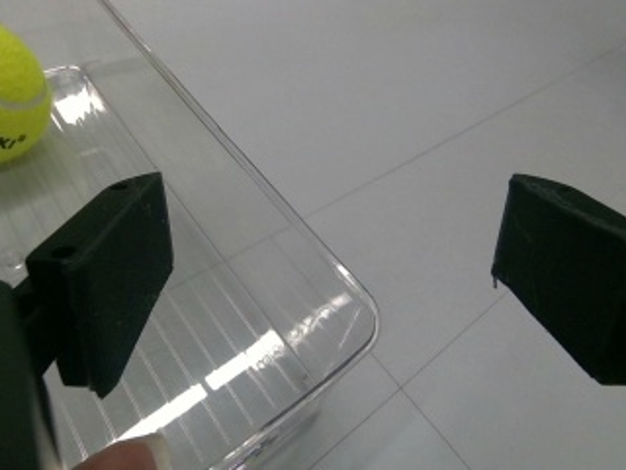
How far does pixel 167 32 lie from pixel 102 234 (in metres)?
0.277

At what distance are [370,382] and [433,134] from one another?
17.2 centimetres

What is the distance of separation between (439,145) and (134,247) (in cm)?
22.7

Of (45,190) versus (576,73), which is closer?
(45,190)

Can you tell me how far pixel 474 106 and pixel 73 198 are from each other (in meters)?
0.262

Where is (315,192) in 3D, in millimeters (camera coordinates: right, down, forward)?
(2, -23, 230)

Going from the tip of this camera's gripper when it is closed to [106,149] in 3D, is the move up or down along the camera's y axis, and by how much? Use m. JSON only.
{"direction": "up", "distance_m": 0.041}

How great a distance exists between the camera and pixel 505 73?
33.8cm

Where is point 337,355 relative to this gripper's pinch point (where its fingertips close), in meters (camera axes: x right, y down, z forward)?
(0.007, 0.055, 0.071)

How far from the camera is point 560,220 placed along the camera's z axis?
3.25 inches

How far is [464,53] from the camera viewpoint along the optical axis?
346 mm

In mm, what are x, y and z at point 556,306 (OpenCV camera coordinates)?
(48, 14, 84)

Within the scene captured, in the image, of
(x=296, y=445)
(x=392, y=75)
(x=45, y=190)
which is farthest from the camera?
(x=392, y=75)

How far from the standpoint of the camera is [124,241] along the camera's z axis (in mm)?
81

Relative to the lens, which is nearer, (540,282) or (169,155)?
(540,282)

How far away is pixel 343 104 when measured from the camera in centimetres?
28.0

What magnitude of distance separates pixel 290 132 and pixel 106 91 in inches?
4.47

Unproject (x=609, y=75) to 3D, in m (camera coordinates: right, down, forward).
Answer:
(0.253, -0.136, 0.363)

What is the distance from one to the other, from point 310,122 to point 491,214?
121 millimetres

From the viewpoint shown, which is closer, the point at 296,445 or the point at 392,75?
the point at 296,445

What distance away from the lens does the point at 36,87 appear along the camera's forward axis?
0.194 metres

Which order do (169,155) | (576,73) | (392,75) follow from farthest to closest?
(576,73) > (392,75) > (169,155)

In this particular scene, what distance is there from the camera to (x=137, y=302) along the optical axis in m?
0.086

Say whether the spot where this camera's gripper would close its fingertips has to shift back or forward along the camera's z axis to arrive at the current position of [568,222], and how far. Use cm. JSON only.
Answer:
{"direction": "back", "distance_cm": 2.7}

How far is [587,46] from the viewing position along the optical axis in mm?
391

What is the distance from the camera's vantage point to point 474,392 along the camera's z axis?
0.178 meters

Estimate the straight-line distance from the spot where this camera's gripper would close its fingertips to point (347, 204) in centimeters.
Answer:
12.3
